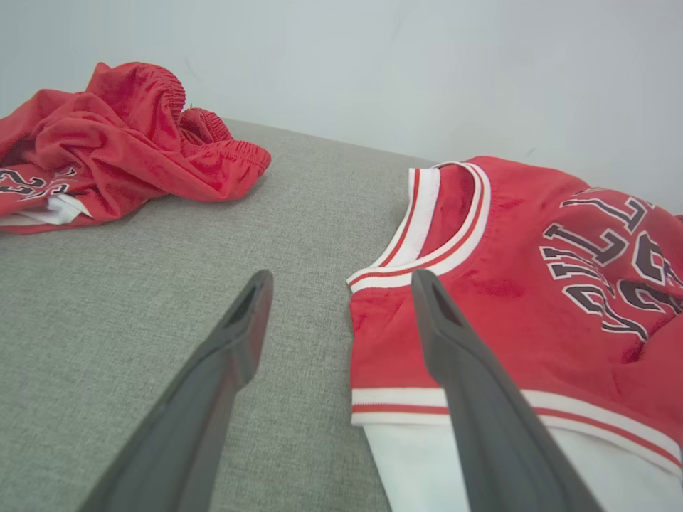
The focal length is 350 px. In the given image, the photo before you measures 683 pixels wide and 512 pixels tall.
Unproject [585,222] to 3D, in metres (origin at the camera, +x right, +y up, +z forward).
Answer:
(0.173, 0.023, 0.242)

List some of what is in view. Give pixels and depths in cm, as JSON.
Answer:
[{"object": "garment", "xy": [521, 284], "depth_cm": 23.2}]

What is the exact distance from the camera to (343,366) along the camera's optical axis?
0.179 m

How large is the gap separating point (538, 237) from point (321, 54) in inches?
18.02

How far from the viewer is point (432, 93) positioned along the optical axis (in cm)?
55.8

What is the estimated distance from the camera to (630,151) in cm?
57.3

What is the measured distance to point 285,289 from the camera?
210mm

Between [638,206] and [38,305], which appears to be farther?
[638,206]

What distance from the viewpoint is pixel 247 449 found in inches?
5.72

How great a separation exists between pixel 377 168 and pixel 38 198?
28.7 centimetres

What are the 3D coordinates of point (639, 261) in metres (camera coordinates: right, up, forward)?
(0.217, -0.004, 0.245)

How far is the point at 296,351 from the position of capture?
7.11 inches

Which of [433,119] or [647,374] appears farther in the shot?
[433,119]

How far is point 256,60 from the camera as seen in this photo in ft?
1.819

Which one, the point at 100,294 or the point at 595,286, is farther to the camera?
the point at 595,286

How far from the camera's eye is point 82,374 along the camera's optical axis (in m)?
0.156

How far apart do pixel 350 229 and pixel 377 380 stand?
0.420 ft

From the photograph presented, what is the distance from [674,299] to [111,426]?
14.17 inches
